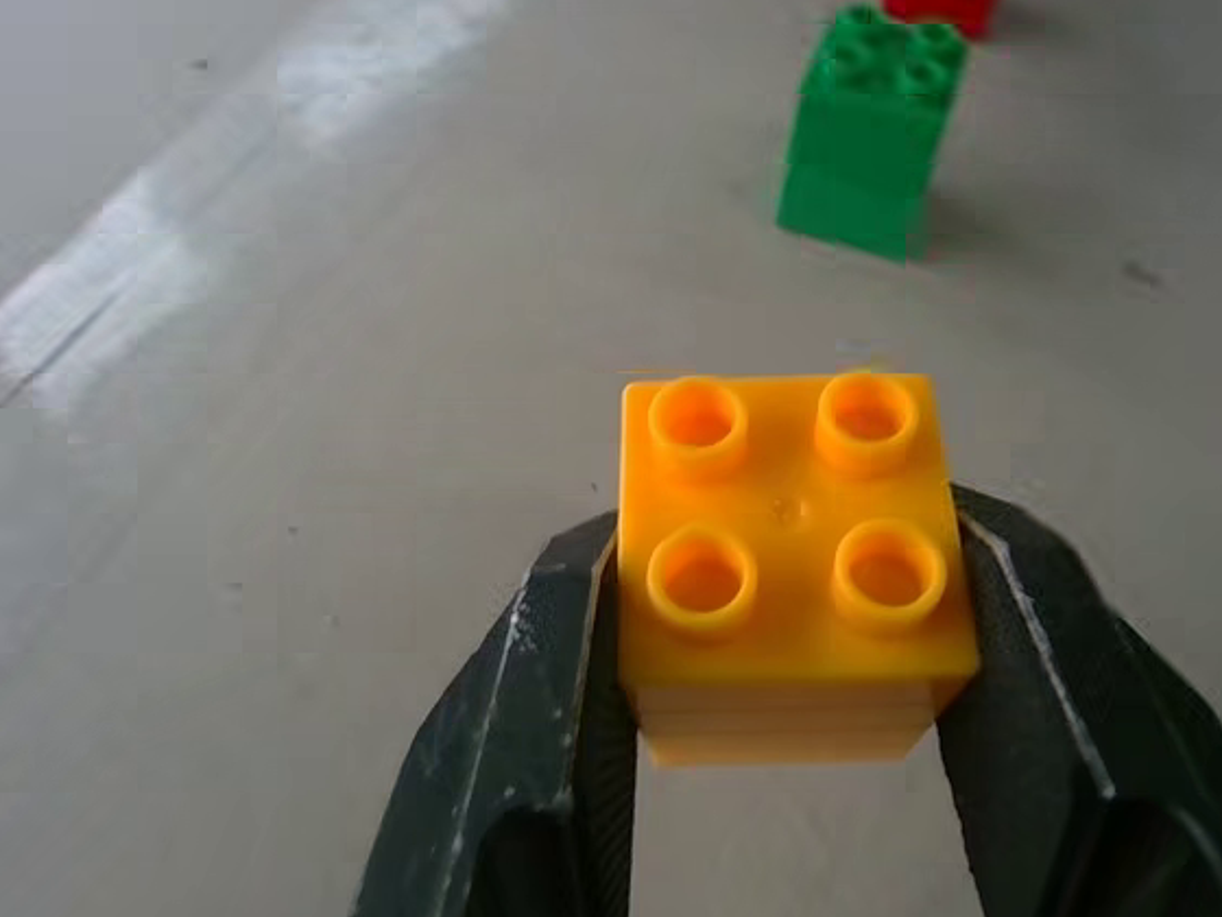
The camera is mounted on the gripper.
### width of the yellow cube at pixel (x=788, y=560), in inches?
Around 1.3 inches, I'd say.

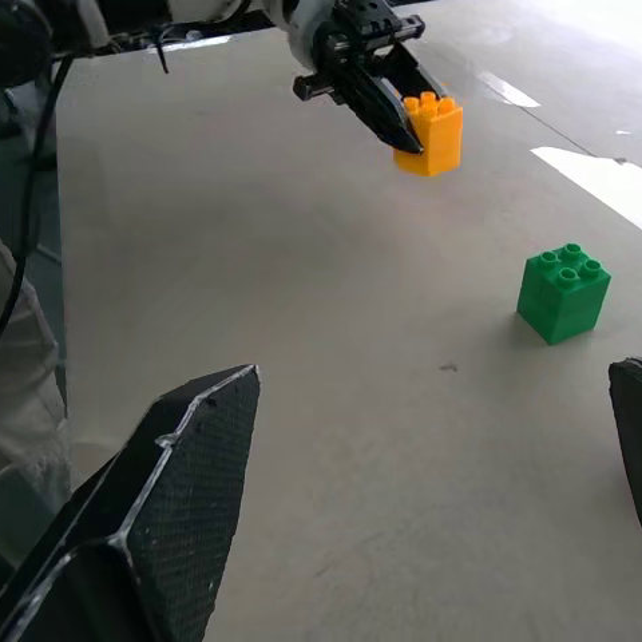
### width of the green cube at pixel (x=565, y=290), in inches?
Around 1.9 inches, I'd say.

